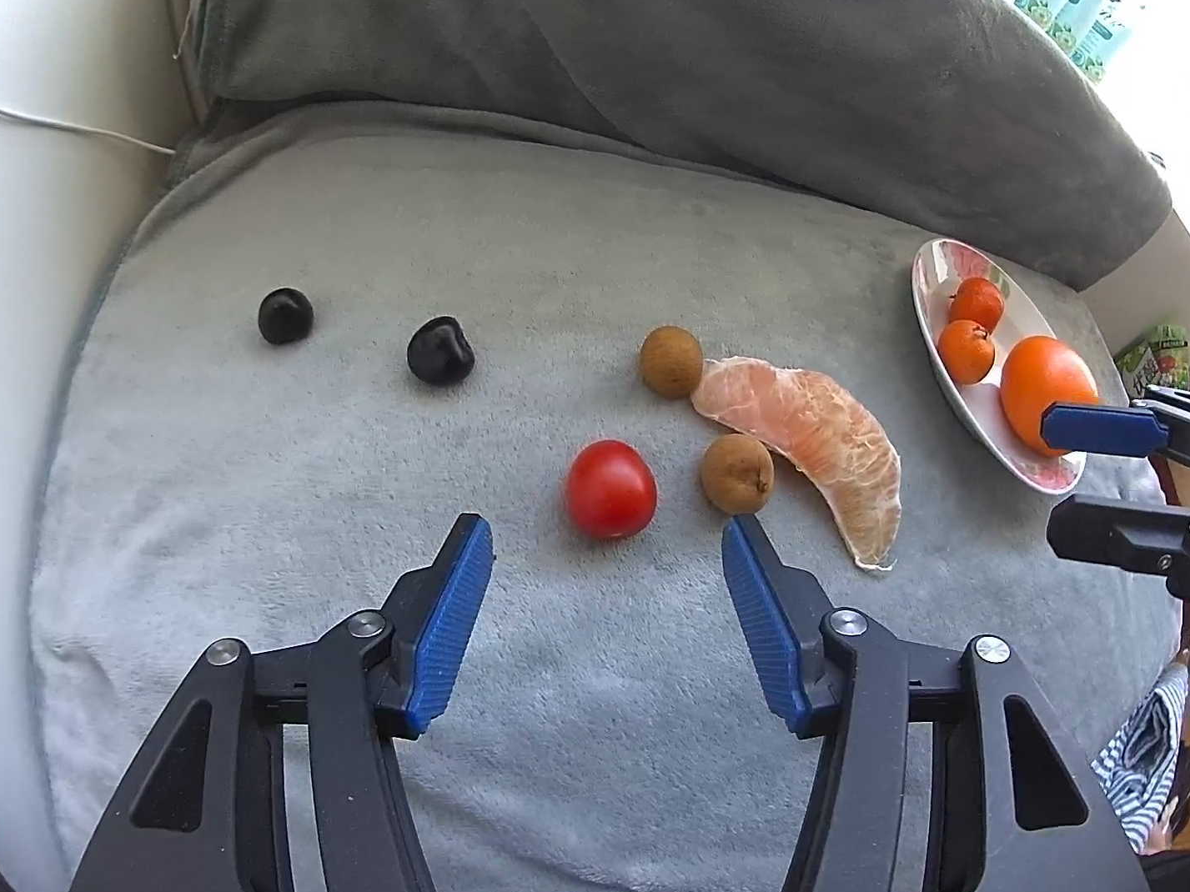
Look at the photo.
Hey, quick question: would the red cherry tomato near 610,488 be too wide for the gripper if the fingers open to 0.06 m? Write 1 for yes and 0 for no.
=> 0
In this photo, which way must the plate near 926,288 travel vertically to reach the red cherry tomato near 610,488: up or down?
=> Down
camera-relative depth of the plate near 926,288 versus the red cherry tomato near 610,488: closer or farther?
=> Farther
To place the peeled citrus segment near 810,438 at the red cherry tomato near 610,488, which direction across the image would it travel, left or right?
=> Left
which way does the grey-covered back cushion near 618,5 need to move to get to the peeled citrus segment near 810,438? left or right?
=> Right
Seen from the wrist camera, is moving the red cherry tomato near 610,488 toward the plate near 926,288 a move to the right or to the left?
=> Right
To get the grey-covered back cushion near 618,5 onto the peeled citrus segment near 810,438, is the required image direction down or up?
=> Down
